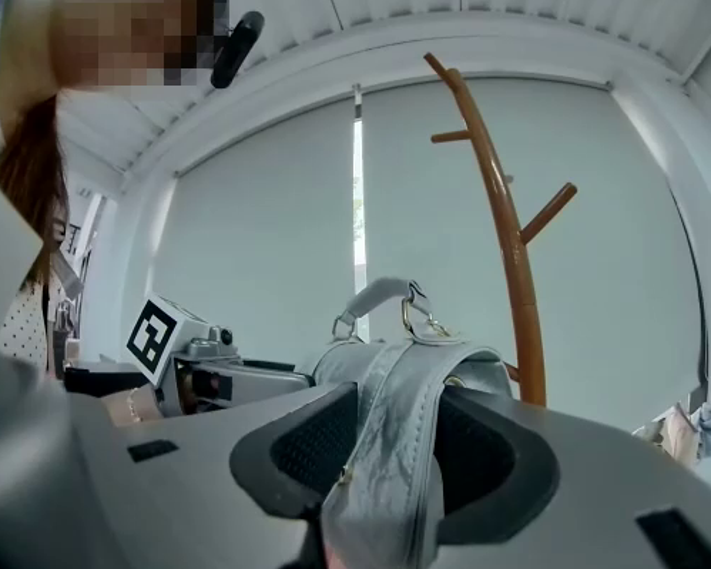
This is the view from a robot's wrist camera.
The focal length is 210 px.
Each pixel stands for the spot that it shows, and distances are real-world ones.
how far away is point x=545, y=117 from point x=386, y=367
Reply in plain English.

Best guess: 1399 millimeters.

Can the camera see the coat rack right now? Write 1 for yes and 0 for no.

1

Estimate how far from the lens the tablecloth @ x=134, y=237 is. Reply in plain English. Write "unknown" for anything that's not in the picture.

unknown

